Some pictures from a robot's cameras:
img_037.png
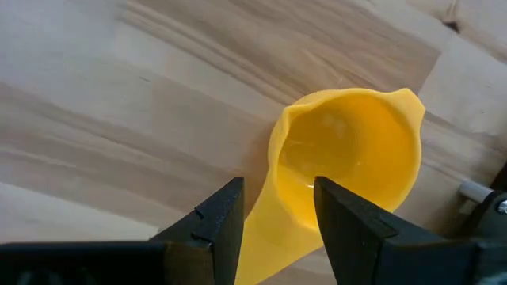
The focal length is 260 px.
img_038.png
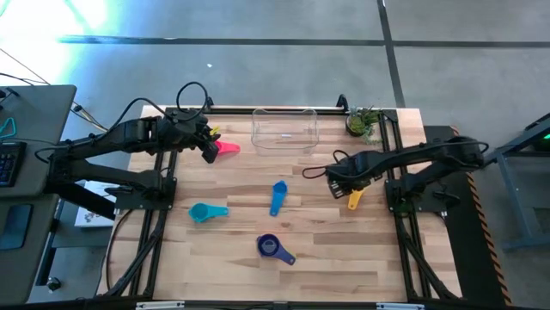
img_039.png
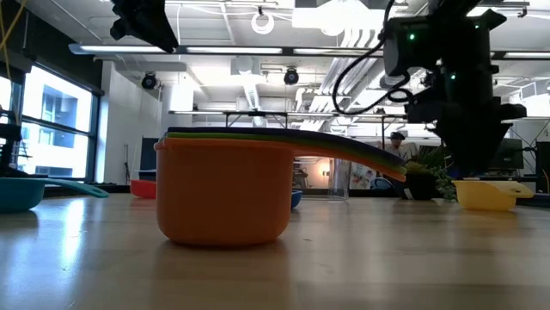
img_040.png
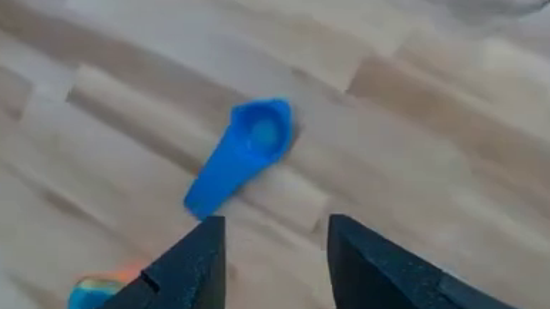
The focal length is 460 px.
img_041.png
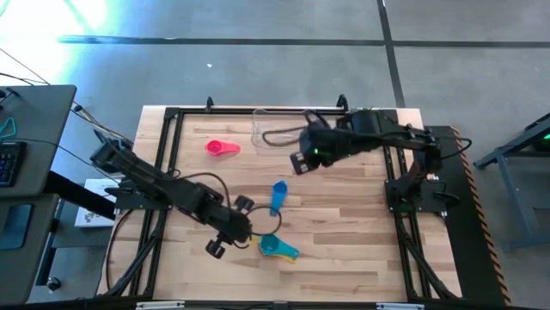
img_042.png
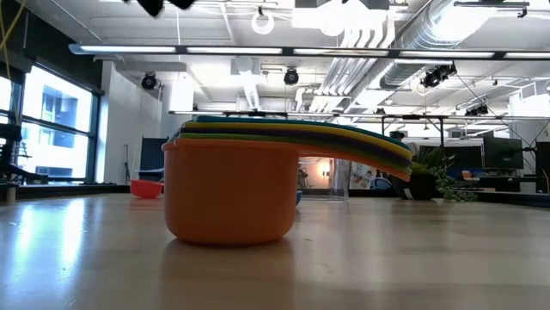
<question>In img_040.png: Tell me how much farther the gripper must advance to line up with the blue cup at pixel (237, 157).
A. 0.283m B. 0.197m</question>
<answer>A. 0.283m</answer>
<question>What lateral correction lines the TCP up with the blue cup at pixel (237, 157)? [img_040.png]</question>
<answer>Left: 0.013m.</answer>
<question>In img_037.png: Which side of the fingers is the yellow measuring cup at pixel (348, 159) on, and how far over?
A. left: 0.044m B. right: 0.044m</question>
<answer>B. right: 0.044m</answer>
